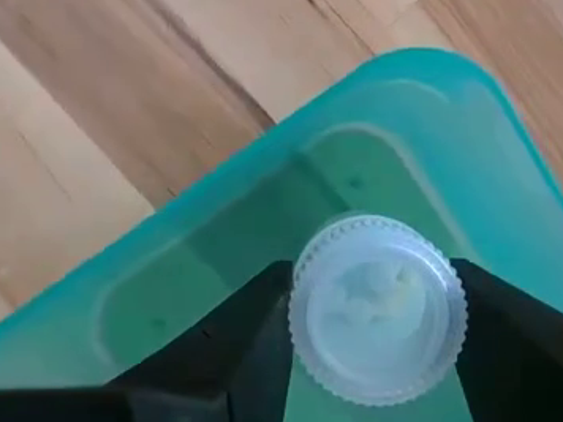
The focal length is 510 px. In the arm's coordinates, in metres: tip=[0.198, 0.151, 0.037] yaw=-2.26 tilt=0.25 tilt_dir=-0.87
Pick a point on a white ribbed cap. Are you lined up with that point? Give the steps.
White ribbed cap: pixel (377, 310)
Spot straight below the gripper: (378, 279)
Gap right in the picture ≈ -0.003 m
Gap up in the picture ≈ 0.001 m
Picture right, in the arm's axes = (cos(yaw), sin(yaw)) = (cos(-2.26), sin(-2.26)) = (-0.636, -0.772)
Picture up, in the arm's axes = (-sin(yaw), cos(yaw)) = (0.772, -0.636)
Move = gap right × picture right + gap up × picture up = -0.003 × (-0.636, -0.772) + 0.001 × (0.772, -0.636) = (0.003, 0.002) m
New position = tip + move = (0.198, 0.151) + (0.003, 0.002) = (0.201, 0.153) m
Length of the move = √(0.003² + 0.002²) = 0.004 m
Lined up (within 0.02 m)? 0.004 < 0.02, so yes
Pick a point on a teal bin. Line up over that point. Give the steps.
Teal bin: pixel (435, 75)
Spot straight below the gripper: (378, 279)
Gap right in the picture ≈ 0.025 m
Gap up in the picture ≈ 0.049 m
Picture right, in the arm's axes = (cos(yaw), sin(yaw)) = (cos(-2.26), sin(-2.26)) = (-0.636, -0.772)
Picture up, in the arm's axes = (-sin(yaw), cos(yaw)) = (0.772, -0.636)
Move = gap right × picture right + gap up × picture up = 0.025 × (-0.636, -0.772) + 0.049 × (0.772, -0.636) = (0.022, -0.050) m
New position = tip + move = (0.198, 0.151) + (0.022, -0.050) = (0.220, 0.101) m
Length of the move = √(0.022² + (-0.050)²) = 0.055 m
Already lined up (within 0.02 m)? 0.055 ≥ 0.02, so no
